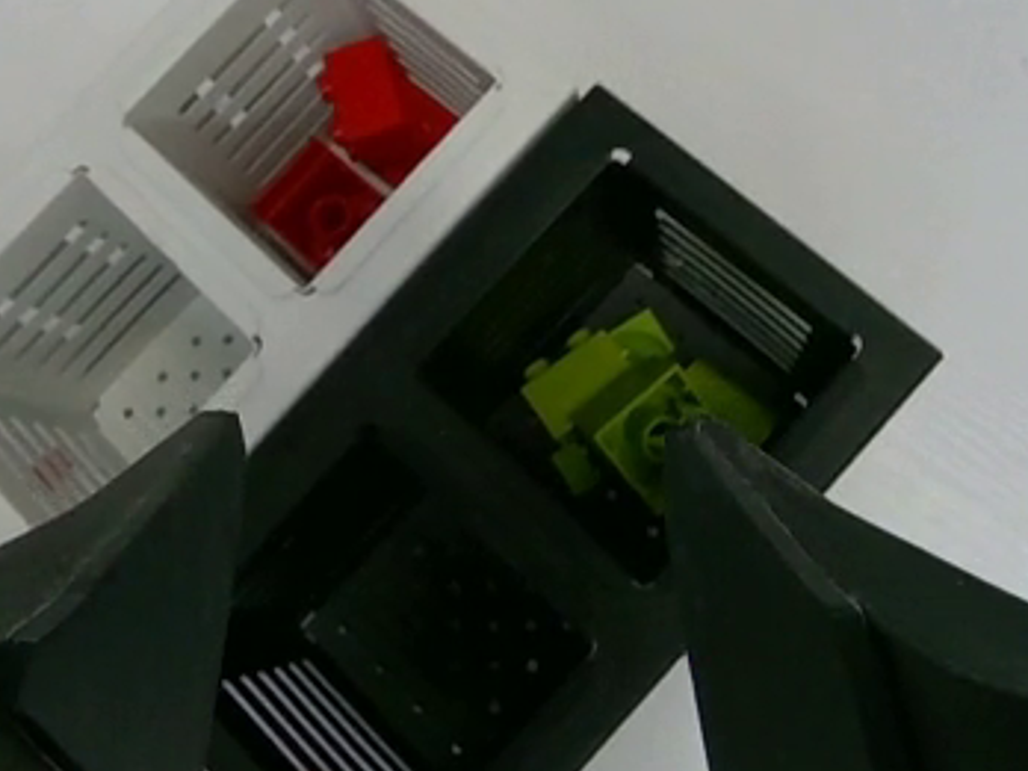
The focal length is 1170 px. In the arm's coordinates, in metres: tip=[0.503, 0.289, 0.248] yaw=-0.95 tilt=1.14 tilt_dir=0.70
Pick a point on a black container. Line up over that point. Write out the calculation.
Black container: at (864, 332)
Spot straight below the gripper: (560, 507)
Error right in the image: about 0.072 m
Error up in the image: about 0.037 m
Image right, in the arm's axes = (cos(yaw), sin(yaw)) = (cos(-0.95), sin(-0.95)) = (0.582, -0.813)
Image up, in the arm's axes = (-sin(yaw), cos(yaw)) = (0.813, 0.582)
Move = error right * image right + error up * image up = 0.072 * (0.582, -0.813) + 0.037 * (0.813, 0.582) = (0.072, -0.037) m
Target = tip + move = (0.503, 0.289) + (0.072, -0.037) = (0.575, 0.252) m
Distance to move = sqrt(0.072^2 + (-0.037)^2) = 0.081 m
Lined up already (within 0.02 m)? 0.081 >= 0.02, so no
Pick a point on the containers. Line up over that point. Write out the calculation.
Containers: at (69, 314)
Spot straight below the gripper: (560, 507)
Error right in the image: about -0.156 m
Error up in the image: about 0.065 m
Image right, in the arm's axes = (cos(yaw), sin(yaw)) = (cos(-0.95), sin(-0.95)) = (0.582, -0.813)
Image up, in the arm's axes = (-sin(yaw), cos(yaw)) = (0.813, 0.582)
Move = error right * image right + error up * image up = -0.156 * (0.582, -0.813) + 0.065 * (0.813, 0.582) = (-0.038, 0.165) m
Target = tip + move = (0.503, 0.289) + (-0.038, 0.165) = (0.465, 0.454) m
Distance to move = sqrt((-0.038)^2 + 0.165^2) = 0.169 m
Lined up already (within 0.02 m)? 0.169 >= 0.02, so no
